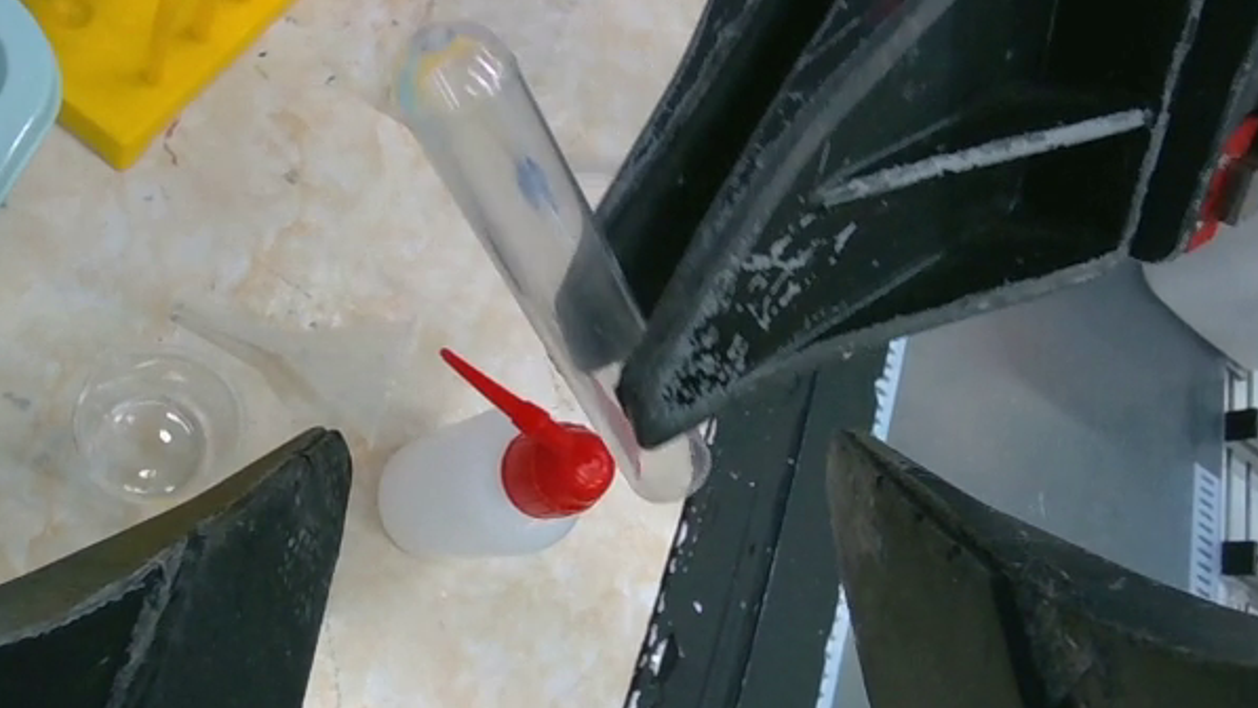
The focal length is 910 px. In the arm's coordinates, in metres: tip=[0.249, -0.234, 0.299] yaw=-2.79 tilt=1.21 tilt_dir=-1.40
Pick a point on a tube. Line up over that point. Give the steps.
Tube: pixel (508, 178)
Where the gripper would land: (583, 455)
Offset right in the picture ≈ -0.030 m
Offset up in the picture ≈ 0.024 m
Picture right, in the arm's axes = (cos(yaw), sin(yaw)) = (cos(-2.79), sin(-2.79)) = (-0.939, -0.344)
Picture up, in the arm's axes = (-sin(yaw), cos(yaw)) = (0.344, -0.939)
Move = offset right · picture right + offset up · picture up = -0.030 · (-0.939, -0.344) + 0.024 · (0.344, -0.939) = (0.036, -0.012) m
New position = tip + move = (0.249, -0.234) + (0.036, -0.012) = (0.285, -0.246) m
Length of the move = √(0.036² + (-0.012)²) = 0.038 m
Lined up before the move (within 0.02 m)? 0.038 ≥ 0.02, so no
